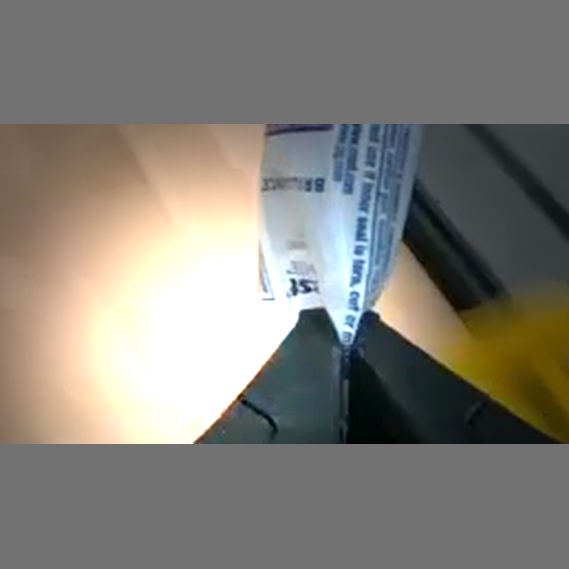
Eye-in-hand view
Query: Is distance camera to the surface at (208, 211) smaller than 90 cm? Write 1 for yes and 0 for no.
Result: 1
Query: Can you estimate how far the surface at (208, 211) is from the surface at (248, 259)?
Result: 3.5 cm
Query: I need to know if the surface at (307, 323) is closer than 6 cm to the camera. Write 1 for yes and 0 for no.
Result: 0
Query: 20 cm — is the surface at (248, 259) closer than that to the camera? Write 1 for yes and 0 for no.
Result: 0
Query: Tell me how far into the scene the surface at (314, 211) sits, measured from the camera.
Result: 10.3 cm
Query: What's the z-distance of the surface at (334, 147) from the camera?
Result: 10.1 cm
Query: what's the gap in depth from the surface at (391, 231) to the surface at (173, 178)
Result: 26.9 cm
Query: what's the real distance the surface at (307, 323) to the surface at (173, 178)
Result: 28.8 cm
